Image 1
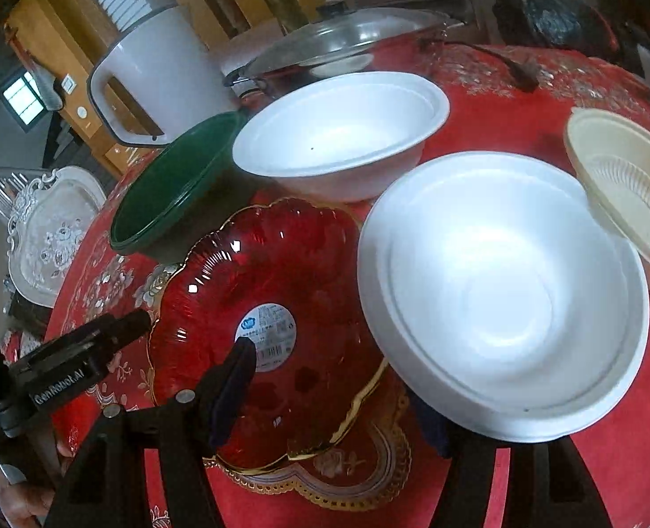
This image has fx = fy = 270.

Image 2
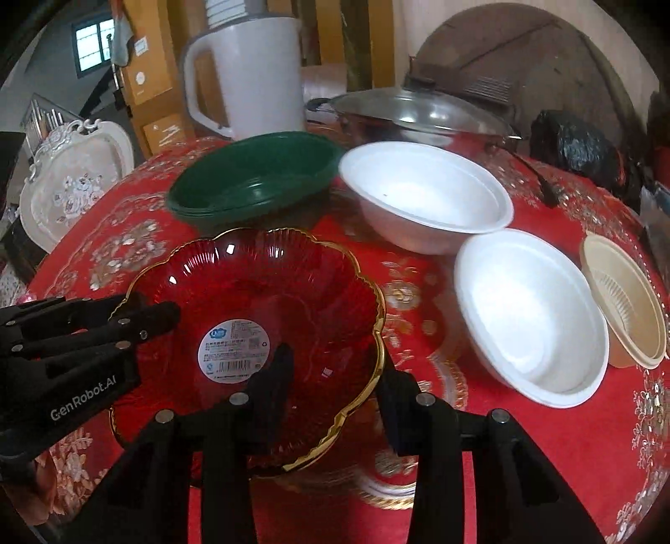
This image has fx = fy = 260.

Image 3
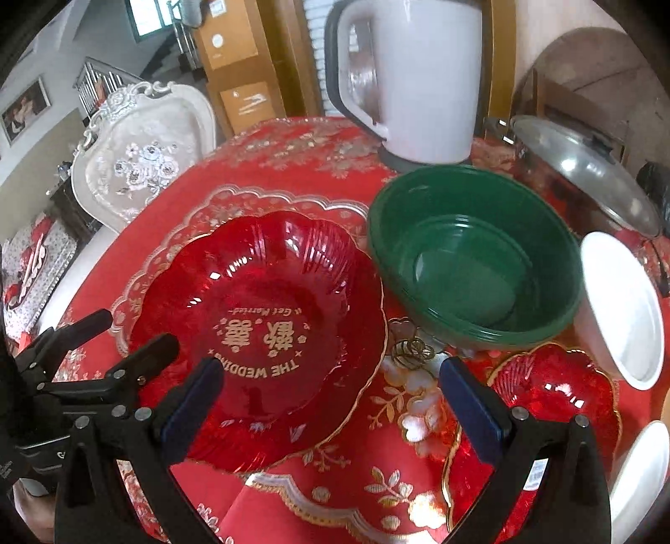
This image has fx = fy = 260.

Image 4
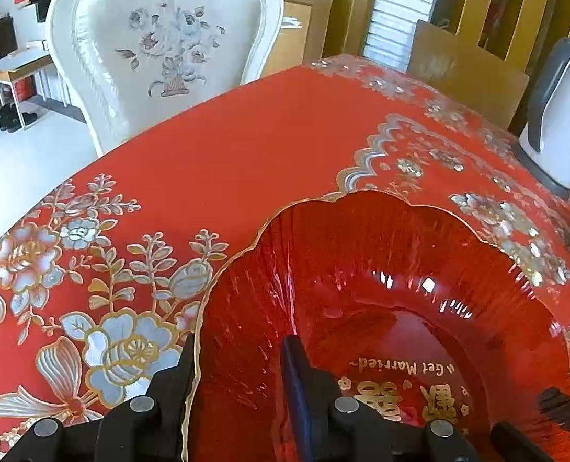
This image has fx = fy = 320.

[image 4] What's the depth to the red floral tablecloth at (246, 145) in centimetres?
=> 26.8
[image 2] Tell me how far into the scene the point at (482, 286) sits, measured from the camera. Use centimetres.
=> 14.3
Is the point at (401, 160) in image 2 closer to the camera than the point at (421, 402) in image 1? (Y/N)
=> N.
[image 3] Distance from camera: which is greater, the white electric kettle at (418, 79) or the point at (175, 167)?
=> point at (175, 167)
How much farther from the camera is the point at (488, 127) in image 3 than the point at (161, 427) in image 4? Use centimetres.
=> 17.3
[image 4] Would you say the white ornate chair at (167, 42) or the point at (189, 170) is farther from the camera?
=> white ornate chair at (167, 42)
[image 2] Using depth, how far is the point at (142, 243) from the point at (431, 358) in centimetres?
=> 34.3
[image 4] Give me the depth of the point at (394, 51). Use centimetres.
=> 91.9
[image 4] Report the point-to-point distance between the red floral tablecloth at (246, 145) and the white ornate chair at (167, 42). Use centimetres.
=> 45.6
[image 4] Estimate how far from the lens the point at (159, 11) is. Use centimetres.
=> 48.8
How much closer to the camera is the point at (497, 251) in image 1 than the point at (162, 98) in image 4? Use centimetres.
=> 48.3
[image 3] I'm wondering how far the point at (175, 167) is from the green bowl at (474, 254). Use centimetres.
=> 78.5
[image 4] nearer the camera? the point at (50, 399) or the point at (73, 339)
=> point at (50, 399)
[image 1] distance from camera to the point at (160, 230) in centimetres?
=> 16.3
